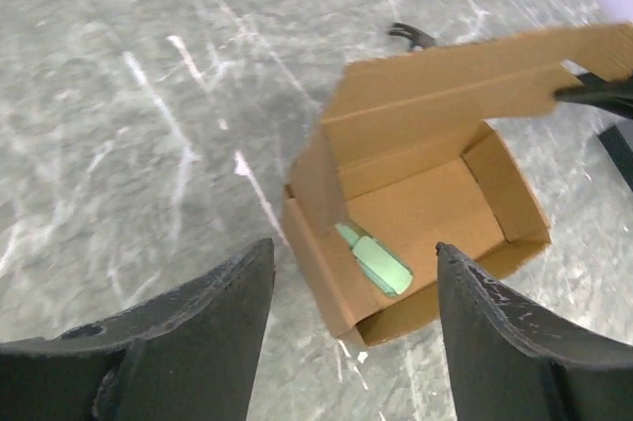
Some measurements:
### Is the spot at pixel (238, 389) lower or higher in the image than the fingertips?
lower

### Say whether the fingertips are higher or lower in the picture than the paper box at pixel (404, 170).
lower

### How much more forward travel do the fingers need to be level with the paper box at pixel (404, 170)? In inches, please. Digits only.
6.6

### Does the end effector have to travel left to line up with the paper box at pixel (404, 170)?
no

